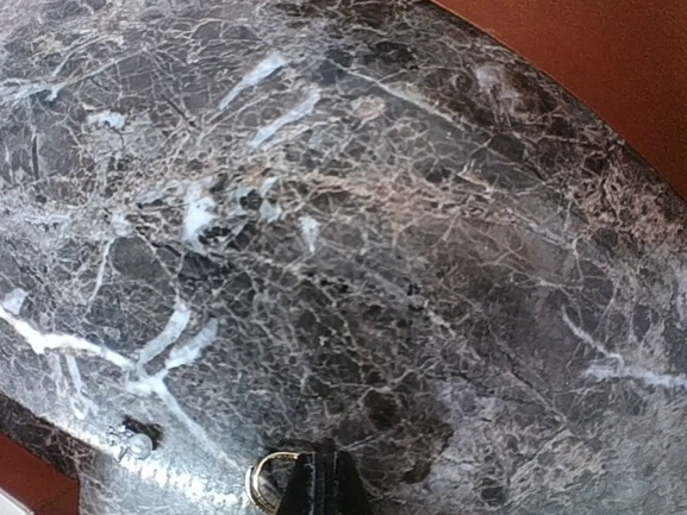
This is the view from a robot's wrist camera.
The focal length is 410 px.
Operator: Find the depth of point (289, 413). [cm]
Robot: about 9.8 centimetres
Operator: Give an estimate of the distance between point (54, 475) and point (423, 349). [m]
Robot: about 0.122 metres
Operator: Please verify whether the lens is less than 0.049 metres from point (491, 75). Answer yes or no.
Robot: no
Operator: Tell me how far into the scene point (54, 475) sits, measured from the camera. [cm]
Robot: about 9.5 centimetres
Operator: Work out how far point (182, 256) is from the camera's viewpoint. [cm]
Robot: about 10.2 centimetres
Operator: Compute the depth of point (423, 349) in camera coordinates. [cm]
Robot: about 9.7 centimetres
